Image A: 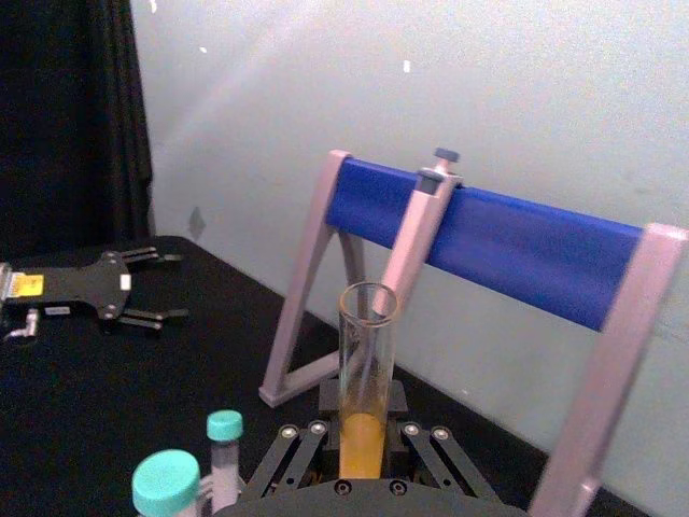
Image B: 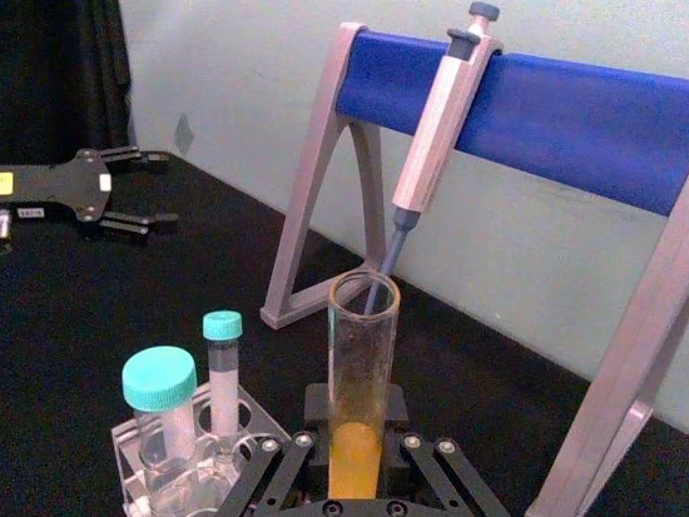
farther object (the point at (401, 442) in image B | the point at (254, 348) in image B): the point at (254, 348) in image B
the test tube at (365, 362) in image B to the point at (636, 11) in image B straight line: 358 mm
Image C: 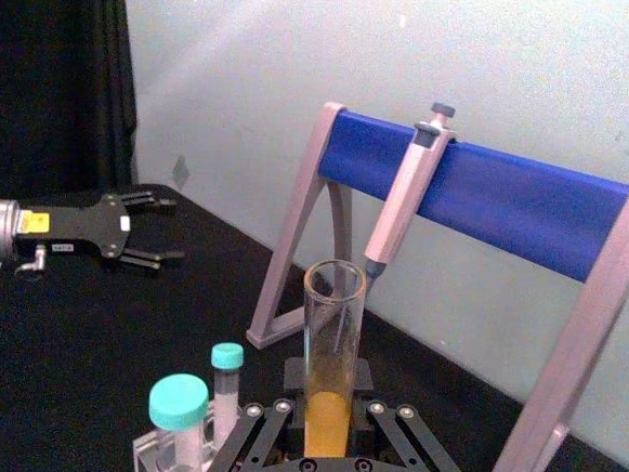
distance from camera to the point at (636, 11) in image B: 343 mm
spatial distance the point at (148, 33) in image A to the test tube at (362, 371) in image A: 944 mm
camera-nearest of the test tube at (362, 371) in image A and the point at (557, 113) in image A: the test tube at (362, 371) in image A
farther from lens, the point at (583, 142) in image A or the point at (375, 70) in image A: the point at (375, 70) in image A
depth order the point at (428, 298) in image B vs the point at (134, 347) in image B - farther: the point at (428, 298) in image B
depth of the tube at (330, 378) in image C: 131 mm
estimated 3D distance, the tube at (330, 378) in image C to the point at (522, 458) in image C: 248 mm
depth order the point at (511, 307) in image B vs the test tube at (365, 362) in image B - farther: the point at (511, 307) in image B
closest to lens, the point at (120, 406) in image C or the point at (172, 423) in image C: the point at (172, 423) in image C
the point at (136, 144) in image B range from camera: 998 mm
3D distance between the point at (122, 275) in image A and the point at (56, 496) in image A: 192 mm
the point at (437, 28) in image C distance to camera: 441 mm
